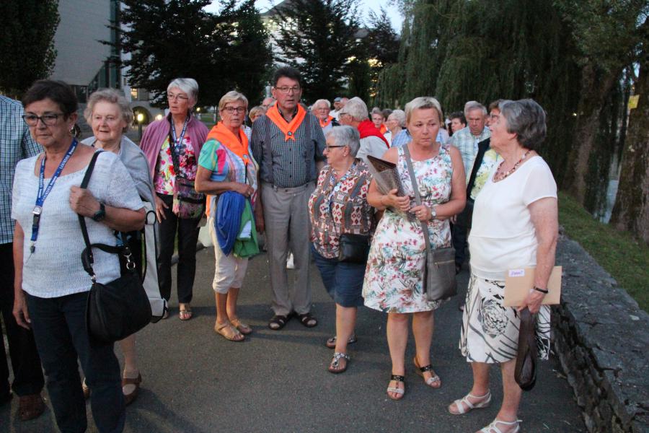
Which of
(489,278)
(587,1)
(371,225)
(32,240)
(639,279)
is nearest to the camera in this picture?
(32,240)

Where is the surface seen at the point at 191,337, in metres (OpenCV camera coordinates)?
(-1.13, 1.02, 4.39)

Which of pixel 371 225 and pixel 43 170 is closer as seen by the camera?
pixel 43 170

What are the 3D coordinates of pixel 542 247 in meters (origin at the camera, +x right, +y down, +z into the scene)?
(1.13, 0.16, 2.70)

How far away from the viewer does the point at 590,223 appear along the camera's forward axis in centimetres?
898

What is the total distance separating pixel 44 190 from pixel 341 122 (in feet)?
14.5

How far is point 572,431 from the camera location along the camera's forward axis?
3.14m

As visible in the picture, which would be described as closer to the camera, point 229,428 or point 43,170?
point 43,170

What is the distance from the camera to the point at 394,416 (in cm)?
327

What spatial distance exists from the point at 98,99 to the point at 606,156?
12.4 metres

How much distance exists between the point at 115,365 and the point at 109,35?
3411cm

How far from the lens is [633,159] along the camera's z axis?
392 inches

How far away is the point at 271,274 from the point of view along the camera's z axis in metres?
4.74

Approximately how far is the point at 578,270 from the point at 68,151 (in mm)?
4419

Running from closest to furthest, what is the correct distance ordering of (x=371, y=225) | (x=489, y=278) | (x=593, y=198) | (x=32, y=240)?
(x=32, y=240), (x=489, y=278), (x=371, y=225), (x=593, y=198)

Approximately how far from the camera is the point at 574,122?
12.4 meters

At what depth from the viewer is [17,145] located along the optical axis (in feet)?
10.3

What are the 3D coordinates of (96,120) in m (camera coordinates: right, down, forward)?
(-1.53, -0.64, 3.48)

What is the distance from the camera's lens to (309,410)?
10.9ft

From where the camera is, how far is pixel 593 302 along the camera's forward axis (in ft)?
13.3

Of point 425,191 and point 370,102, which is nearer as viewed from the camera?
point 425,191

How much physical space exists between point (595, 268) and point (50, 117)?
4.74 meters

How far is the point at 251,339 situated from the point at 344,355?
3.01 ft
